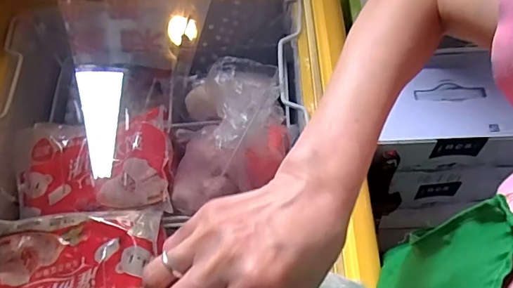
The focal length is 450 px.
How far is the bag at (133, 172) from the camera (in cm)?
73.0
